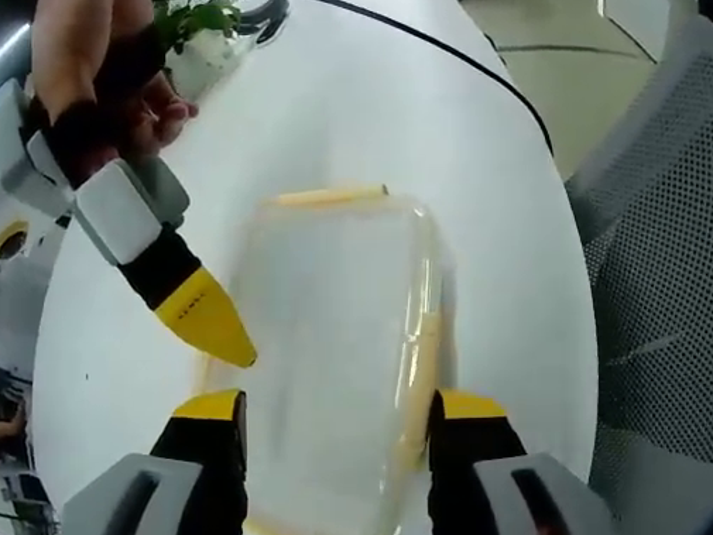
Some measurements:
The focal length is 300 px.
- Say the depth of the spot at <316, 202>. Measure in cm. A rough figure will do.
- 25 centimeters.
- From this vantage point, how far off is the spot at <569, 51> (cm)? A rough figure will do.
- 108 centimeters.
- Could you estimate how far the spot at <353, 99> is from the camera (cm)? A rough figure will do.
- 29 centimeters.
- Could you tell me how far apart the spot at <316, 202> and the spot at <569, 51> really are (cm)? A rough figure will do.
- 199 centimeters.
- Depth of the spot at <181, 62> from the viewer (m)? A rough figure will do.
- 0.41 meters.
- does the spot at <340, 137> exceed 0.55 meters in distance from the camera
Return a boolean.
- False
